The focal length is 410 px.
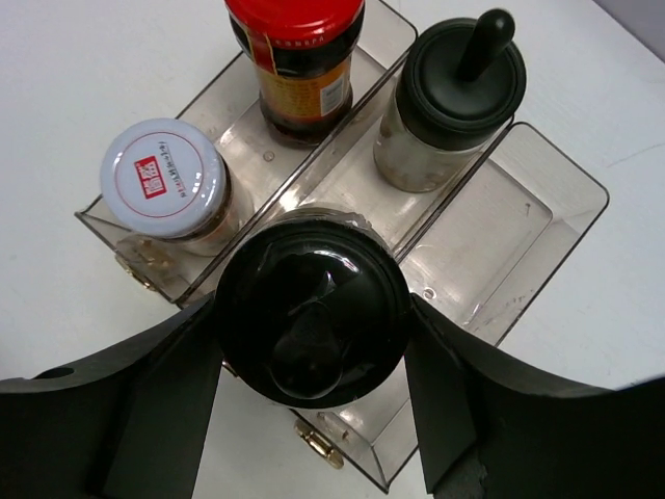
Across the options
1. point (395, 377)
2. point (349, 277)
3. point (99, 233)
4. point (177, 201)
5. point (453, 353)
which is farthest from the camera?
point (395, 377)

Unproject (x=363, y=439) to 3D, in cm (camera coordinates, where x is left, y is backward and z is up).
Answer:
(-2.2, -29.0, -13.1)

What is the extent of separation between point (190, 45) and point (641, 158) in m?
0.36

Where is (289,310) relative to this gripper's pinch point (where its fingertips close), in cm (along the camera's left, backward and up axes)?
(0.7, 2.9, 0.0)

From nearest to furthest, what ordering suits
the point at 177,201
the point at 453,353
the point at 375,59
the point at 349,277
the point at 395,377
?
the point at 453,353 → the point at 349,277 → the point at 177,201 → the point at 395,377 → the point at 375,59

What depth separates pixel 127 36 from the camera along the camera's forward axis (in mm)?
311

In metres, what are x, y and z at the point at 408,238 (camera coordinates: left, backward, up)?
(-0.057, -0.304, 0.013)

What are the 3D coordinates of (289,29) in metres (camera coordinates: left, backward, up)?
(0.018, -0.171, 0.096)

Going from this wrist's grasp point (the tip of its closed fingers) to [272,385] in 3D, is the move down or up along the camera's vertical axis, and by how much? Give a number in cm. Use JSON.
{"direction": "down", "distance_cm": 2.4}

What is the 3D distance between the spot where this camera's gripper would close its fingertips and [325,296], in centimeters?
3.1

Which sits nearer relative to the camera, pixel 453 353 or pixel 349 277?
pixel 453 353

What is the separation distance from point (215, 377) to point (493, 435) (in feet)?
0.30

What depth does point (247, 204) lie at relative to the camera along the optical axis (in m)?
0.28

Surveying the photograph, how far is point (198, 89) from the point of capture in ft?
1.01

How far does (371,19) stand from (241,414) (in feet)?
1.04

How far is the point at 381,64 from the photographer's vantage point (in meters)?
0.31

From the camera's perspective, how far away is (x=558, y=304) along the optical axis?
30.4 cm

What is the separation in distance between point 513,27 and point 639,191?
0.749ft

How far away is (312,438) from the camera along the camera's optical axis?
0.811 ft

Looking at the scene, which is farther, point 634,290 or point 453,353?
point 634,290

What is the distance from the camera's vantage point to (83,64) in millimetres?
308

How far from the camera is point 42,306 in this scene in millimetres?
290

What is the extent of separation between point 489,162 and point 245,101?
193mm

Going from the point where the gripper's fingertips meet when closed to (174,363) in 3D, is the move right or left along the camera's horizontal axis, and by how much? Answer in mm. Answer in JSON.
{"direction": "left", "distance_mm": 31}

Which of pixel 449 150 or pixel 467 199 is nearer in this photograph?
pixel 449 150

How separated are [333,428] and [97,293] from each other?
7.62 inches

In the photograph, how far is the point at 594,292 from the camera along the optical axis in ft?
1.00
